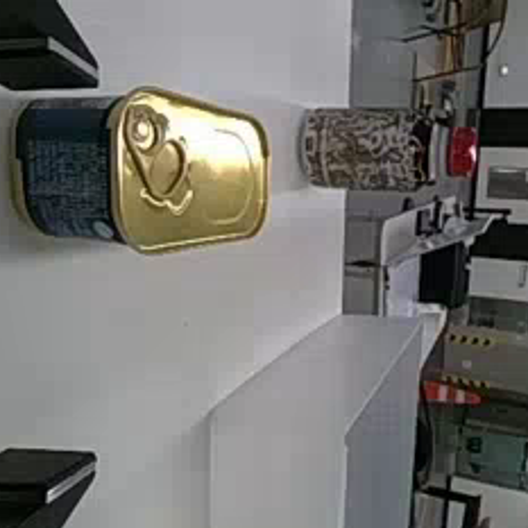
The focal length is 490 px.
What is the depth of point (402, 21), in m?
3.804
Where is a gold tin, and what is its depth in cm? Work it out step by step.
Position in the image: (191, 171)
Edges: (12, 169), (268, 169)
Size in pixels = 268 - 12 = 256 px
Actual size ≈ 10.8 cm
Depth = focal length · actual size / size in pixels = 490 · 10.8 / 256 = 20.7 cm
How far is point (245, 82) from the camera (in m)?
0.308
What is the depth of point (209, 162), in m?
0.201
